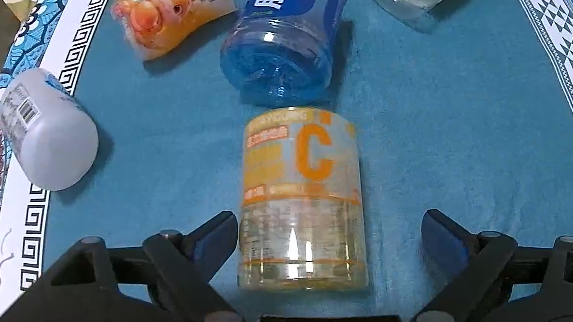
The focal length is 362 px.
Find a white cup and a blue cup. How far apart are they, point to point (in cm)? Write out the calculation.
White cup: at (50, 133), depth: about 16.6 cm
Blue cup: at (286, 27), depth: about 18.2 cm
Difference in the image plane: about 15.3 cm
Depth difference = 18.2 - 16.6 = 1.6 cm
Straight-line distance = sqrt(difference in the image plane^2 + depth difference^2) = sqrt(15.3^2 + 1.6^2) = 15.4 cm
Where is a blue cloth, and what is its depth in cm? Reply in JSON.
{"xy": [433, 99], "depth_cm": 23.0}
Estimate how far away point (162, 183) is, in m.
0.207
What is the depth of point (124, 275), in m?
0.087
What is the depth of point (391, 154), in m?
0.213
